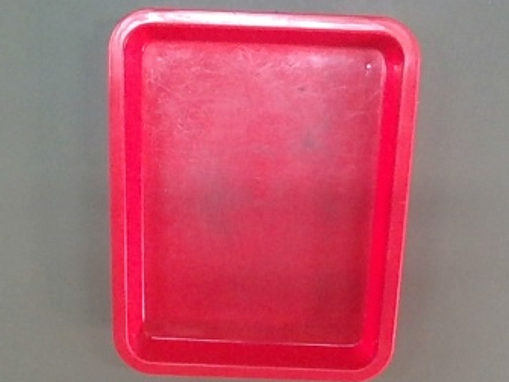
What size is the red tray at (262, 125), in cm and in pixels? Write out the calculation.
Real span ≈ 33.4 cm
Edges: (253, 377), (265, 13)
Apparent span = √((265 - 253)² + (377 - 13)²) = 364 px
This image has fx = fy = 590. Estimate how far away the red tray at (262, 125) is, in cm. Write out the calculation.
Distance = focal length · real span / apparent span = 590 · 33.4 / 364 = 54.1 cm
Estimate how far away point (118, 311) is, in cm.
55.4
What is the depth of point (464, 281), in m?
0.57
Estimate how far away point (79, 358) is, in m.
0.59
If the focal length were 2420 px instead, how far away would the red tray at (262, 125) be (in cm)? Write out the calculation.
Distance = focal length · real span / apparent span = 2420 · 33.4 / 364 = 222.1 cm
